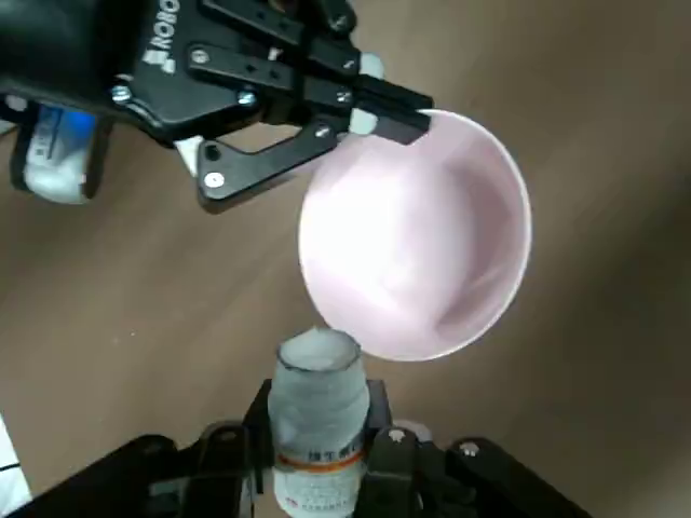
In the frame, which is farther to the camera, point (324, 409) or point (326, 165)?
point (326, 165)

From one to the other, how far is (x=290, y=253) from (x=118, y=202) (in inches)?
11.01

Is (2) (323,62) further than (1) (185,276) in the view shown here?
No

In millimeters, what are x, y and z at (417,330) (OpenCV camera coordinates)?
(38, 36, 230)

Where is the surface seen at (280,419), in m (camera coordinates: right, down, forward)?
(-0.020, 0.046, 0.125)

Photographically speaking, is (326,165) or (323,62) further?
(326,165)

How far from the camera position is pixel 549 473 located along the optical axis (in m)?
0.32

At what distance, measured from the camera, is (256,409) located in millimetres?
127

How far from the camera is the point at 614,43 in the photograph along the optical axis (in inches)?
16.01

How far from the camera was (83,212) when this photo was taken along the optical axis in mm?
577

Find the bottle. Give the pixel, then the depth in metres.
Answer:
(320, 421), 0.121 metres

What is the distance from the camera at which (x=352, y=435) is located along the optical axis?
4.91 inches

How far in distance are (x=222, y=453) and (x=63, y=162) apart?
0.523 ft

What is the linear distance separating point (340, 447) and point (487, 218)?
142mm

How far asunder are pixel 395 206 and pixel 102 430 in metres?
0.43

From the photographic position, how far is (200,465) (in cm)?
9.6

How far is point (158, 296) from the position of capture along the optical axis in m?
0.49

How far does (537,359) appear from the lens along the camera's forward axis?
0.35m
